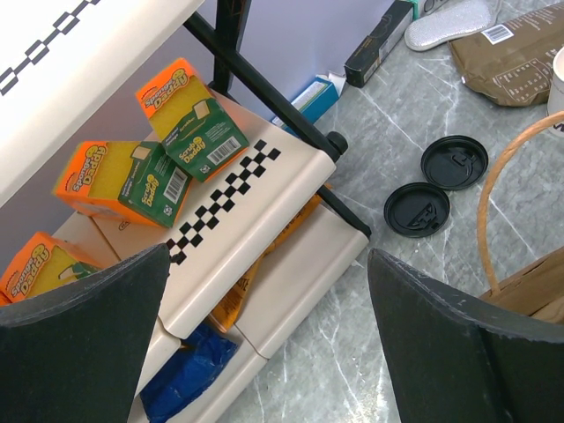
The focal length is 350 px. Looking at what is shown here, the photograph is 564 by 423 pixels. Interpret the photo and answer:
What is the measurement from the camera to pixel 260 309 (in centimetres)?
51.8

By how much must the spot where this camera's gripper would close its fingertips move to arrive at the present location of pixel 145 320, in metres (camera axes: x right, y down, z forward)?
(-0.043, 0.021, -0.024)

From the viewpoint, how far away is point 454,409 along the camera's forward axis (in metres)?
0.077

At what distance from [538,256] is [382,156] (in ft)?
0.869

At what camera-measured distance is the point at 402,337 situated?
106 mm

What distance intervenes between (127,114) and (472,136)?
20.90 inches

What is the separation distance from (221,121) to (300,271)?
267 mm

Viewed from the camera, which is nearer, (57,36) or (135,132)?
(57,36)

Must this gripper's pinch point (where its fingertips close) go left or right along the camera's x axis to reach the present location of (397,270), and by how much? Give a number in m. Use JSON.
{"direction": "right", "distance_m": 0.044}

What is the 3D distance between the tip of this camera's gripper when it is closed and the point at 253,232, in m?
0.188

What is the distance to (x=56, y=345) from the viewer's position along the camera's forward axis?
7.6 centimetres

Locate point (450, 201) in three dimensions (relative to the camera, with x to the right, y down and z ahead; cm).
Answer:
(25.1, -1.8, 50.7)

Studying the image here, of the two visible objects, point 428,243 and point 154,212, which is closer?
point 154,212

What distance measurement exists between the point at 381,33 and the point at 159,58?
42.3 cm

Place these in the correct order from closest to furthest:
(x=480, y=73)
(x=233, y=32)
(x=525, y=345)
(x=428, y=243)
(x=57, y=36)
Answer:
(x=525, y=345), (x=57, y=36), (x=233, y=32), (x=428, y=243), (x=480, y=73)

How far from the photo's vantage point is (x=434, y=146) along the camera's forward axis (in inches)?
21.22

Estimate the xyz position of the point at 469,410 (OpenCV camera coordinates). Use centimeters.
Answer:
(4.0, 4.2, 7.2)

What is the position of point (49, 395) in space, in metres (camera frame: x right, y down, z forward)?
(-0.050, 0.040, 0.074)

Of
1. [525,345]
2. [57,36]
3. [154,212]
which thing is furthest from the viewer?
[154,212]

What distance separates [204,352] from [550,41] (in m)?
0.690

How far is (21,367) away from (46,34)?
22.3cm

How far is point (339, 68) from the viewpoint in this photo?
2.280 feet

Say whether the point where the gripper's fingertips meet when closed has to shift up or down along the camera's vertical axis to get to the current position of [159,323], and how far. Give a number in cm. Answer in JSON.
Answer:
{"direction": "down", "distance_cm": 8.7}

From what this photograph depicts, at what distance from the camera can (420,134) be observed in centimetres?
57.6

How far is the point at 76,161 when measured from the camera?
1.262ft

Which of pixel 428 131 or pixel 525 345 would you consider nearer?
pixel 525 345

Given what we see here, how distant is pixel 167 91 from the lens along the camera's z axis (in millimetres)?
377
